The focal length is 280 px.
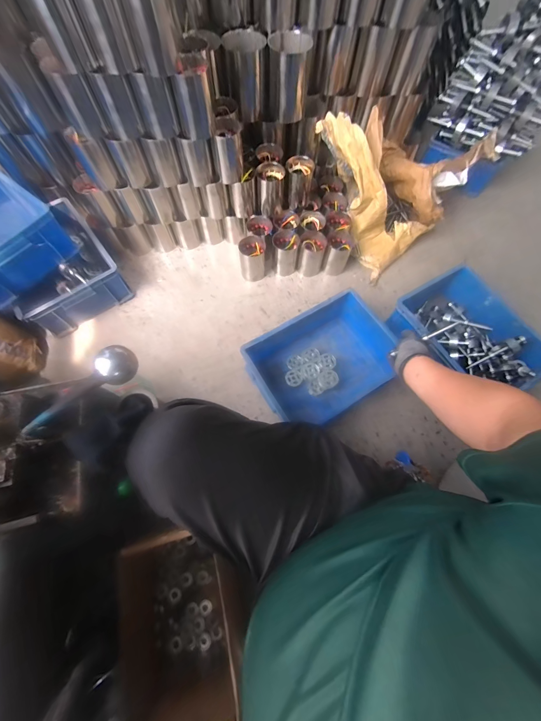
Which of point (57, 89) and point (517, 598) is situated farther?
point (57, 89)

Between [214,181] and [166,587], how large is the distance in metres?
1.06

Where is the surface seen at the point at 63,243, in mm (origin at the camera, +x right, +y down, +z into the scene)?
(-579, -329, 798)

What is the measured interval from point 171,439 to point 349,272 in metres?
0.90

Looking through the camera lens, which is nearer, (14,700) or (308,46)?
(14,700)

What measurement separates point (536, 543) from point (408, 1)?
1.19 metres

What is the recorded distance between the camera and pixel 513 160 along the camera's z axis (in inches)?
37.88

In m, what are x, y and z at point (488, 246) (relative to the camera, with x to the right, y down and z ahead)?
(0.921, -0.484, 1.206)

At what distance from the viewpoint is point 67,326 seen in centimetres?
88.1

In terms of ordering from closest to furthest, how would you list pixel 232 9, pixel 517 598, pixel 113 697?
pixel 517 598 < pixel 113 697 < pixel 232 9

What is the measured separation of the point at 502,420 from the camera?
1.229 feet

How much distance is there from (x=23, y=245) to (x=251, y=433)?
0.78 metres

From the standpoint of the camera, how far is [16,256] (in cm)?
71.3

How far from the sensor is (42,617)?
0.40 meters

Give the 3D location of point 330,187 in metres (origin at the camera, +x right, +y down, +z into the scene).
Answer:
(0.220, -0.629, 1.038)

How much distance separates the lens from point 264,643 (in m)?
0.30

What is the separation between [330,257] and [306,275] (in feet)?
0.33

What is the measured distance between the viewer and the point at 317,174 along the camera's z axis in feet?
3.38

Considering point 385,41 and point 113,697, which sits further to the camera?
point 385,41

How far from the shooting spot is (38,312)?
0.79 meters

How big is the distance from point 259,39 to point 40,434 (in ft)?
3.42

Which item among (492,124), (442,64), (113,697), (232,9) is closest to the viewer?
(113,697)

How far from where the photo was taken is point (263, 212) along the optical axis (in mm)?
948
